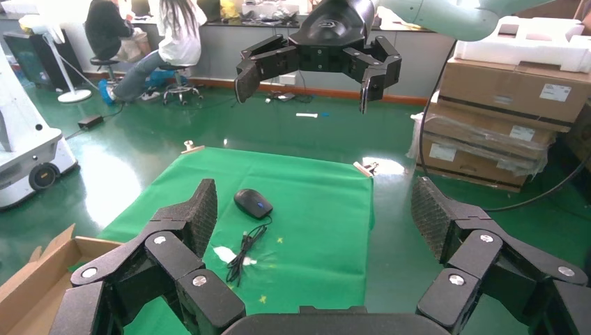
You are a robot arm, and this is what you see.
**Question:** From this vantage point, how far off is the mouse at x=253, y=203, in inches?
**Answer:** Estimated at 28.2 in.

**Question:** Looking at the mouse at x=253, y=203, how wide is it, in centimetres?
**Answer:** About 5.9 cm.

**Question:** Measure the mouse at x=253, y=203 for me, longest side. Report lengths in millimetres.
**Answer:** around 92 mm

